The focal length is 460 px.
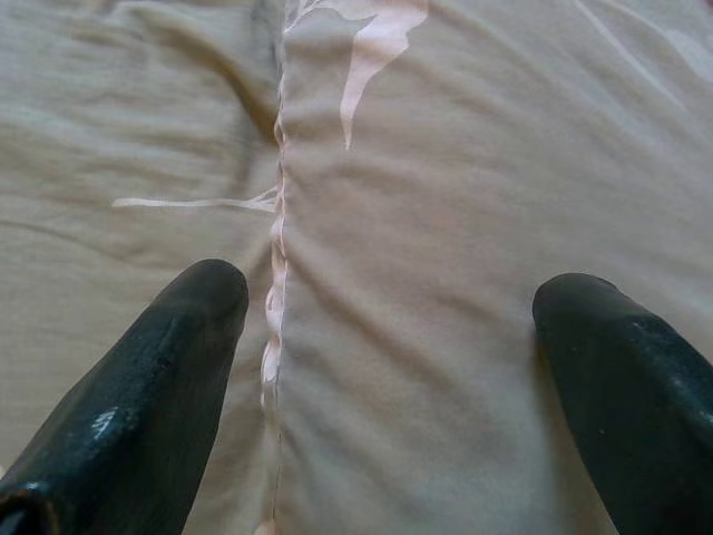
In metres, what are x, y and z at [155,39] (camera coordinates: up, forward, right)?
(0.096, 0.187, -0.087)

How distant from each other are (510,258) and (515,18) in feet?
0.225

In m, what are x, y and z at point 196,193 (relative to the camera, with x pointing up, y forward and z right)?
(0.030, 0.177, -0.065)

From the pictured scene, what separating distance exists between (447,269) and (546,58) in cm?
6.5

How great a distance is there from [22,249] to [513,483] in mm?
167

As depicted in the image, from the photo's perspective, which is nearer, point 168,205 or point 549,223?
point 549,223

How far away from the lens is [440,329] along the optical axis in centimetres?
10.5

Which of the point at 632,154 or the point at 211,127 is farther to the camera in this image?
the point at 211,127

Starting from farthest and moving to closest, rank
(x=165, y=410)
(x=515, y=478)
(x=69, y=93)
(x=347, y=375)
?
(x=69, y=93) > (x=347, y=375) > (x=515, y=478) > (x=165, y=410)

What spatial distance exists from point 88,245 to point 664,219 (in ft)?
0.594

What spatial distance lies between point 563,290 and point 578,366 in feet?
0.056

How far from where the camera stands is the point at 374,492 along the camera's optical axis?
0.103 meters

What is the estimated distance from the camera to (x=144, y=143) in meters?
0.176

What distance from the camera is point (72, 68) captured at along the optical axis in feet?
0.568

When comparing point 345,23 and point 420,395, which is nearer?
point 420,395

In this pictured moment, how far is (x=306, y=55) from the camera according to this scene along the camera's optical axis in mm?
154

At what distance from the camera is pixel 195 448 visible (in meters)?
0.070

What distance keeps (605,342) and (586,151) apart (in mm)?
62

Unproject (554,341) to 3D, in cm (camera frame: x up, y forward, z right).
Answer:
(-1.4, 8.5, 3.6)

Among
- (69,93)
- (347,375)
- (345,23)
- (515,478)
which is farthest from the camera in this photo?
(69,93)

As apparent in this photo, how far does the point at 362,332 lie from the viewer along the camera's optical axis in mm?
112

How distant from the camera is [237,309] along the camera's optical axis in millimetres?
90

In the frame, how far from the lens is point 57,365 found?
14.7 cm
